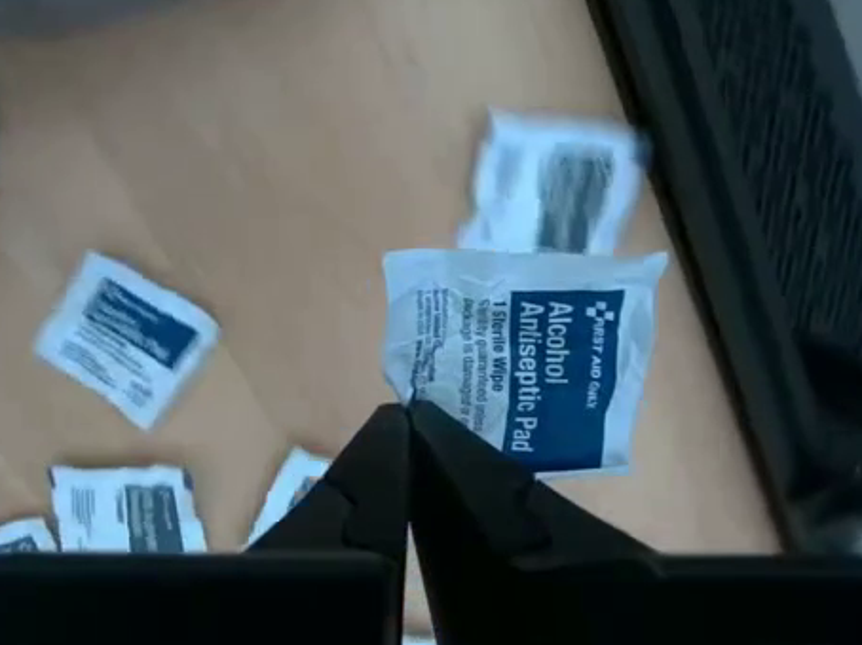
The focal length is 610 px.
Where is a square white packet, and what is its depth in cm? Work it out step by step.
Location: (122, 507)
Edge pixels: (54, 510), (194, 510)
Size in pixels = 194 - 54 = 140 px
Real size ~ 5.3 cm
Distance = focal length * real size / size in pixels = 610 * 5.3 / 140 = 23.1 cm
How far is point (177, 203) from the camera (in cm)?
20.6
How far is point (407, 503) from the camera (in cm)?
6.8
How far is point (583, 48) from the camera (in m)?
0.199
